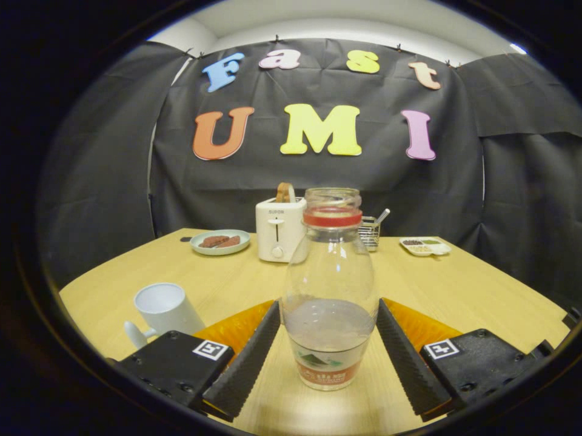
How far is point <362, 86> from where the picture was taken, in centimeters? About 73 cm.
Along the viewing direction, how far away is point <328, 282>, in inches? About 4 in.
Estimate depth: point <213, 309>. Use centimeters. About 28 cm.
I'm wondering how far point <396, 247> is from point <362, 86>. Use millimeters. About 885 mm.
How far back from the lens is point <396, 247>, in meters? About 0.56 m.
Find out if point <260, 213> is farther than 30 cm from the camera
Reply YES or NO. YES.
